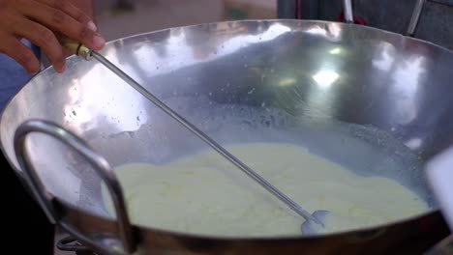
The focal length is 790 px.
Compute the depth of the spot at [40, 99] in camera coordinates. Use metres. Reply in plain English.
I'd say 1.14 m.
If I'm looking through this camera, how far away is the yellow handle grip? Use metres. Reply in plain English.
I'd estimate 1.07 m.
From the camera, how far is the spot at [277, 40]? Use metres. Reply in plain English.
About 1.32 m.
